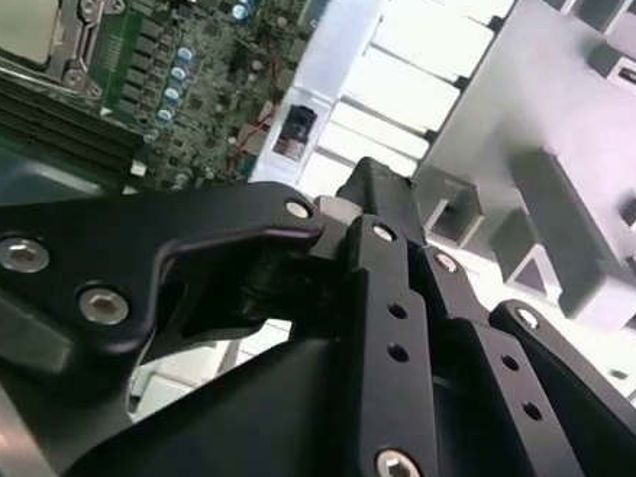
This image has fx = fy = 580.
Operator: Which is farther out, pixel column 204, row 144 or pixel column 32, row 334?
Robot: pixel column 204, row 144
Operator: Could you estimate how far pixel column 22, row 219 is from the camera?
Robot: 80 millimeters
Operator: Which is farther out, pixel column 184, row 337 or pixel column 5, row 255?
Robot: pixel column 184, row 337
